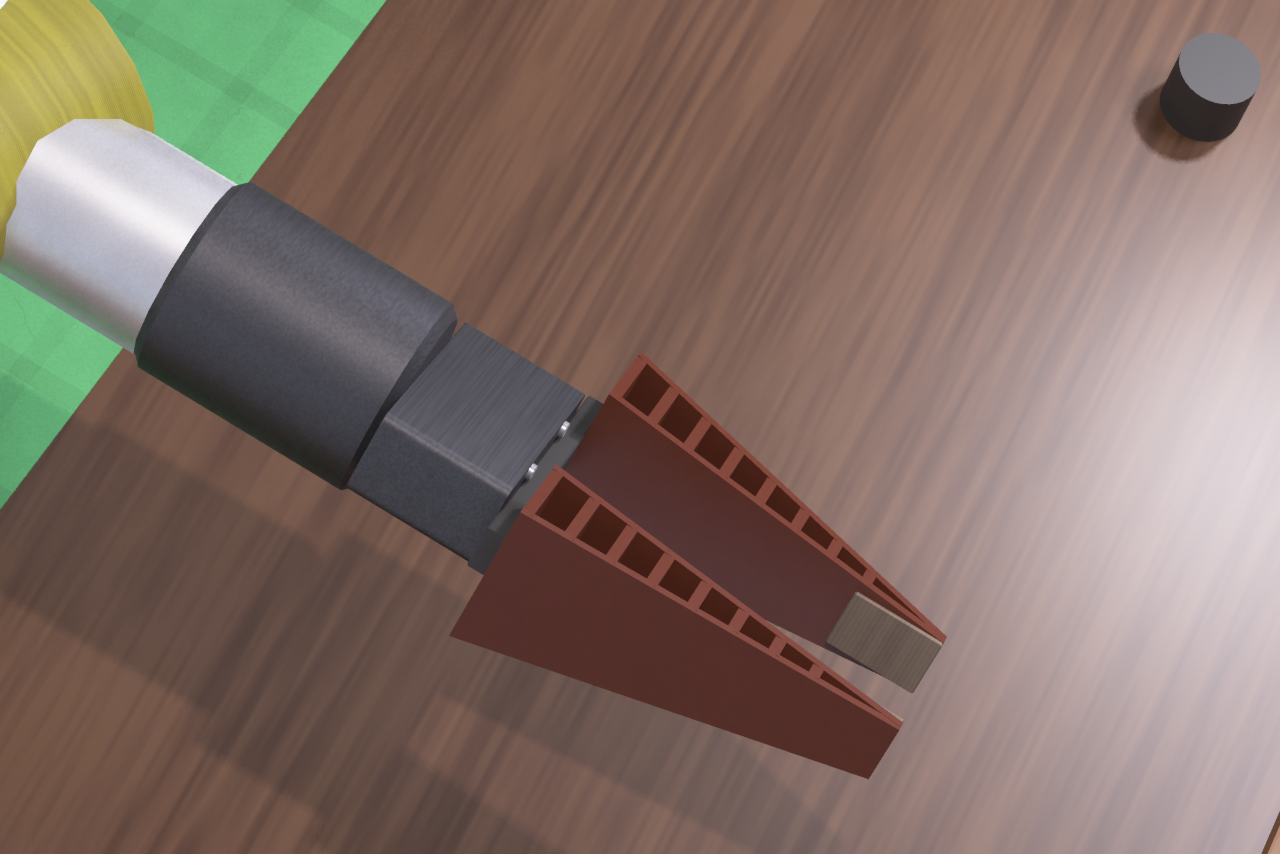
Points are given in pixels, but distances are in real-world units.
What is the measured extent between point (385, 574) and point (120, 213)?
0.232 metres

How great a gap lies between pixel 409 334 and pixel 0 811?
23.0 cm

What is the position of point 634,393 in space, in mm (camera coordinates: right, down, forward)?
(-2, -9, 1477)

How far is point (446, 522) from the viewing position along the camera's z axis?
1.393 meters

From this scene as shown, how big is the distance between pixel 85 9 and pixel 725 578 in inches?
9.17

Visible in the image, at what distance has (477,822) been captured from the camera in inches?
61.79

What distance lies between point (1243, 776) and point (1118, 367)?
146 millimetres

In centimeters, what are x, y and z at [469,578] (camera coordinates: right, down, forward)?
(-5.2, 4.6, 161.0)

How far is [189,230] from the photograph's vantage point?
1406 mm

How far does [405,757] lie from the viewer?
5.169ft

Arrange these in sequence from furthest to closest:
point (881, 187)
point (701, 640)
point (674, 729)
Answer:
point (881, 187), point (674, 729), point (701, 640)

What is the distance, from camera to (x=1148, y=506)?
65.77 inches

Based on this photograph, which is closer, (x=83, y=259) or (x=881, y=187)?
(x=83, y=259)

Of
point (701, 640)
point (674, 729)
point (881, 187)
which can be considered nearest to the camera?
point (701, 640)

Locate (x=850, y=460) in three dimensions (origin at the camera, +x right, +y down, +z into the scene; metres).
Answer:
(0.066, 0.010, 1.657)

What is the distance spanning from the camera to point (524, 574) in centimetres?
136.8

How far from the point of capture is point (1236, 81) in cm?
173.1

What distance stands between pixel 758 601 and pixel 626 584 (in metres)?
0.093

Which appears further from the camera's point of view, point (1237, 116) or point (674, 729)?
point (1237, 116)

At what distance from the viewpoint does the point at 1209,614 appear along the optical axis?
5.430ft

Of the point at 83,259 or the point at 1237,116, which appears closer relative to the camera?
the point at 83,259

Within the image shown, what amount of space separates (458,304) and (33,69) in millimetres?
276

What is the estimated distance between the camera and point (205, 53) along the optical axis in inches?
66.33
